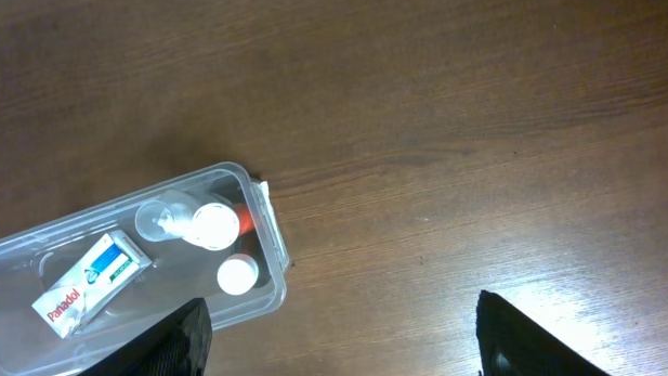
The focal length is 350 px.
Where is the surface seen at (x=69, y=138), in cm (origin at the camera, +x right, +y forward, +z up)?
(-30.9, 40.3, 5.8)

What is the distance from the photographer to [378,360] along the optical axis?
391 mm

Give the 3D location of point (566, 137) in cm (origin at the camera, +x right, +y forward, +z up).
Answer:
(25.1, 37.9, 5.5)

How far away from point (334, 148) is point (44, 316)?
362 mm

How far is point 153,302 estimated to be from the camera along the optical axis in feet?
1.31

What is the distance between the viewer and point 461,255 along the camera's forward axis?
1.264 ft

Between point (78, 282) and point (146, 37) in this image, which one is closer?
point (78, 282)

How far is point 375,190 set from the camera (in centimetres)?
38.8

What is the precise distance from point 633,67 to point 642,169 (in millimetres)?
109

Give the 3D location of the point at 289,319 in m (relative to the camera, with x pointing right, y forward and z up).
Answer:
(-0.050, 0.395, -0.148)

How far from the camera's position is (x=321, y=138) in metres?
0.39

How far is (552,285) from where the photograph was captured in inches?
15.01

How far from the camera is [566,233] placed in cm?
38.0

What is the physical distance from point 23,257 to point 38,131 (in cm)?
15.0

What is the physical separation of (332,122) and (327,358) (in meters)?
0.26

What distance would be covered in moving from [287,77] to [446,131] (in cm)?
18.5

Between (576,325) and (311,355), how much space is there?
29.2 cm

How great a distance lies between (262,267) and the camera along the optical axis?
0.34 meters

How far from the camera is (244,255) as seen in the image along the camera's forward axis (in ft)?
0.94
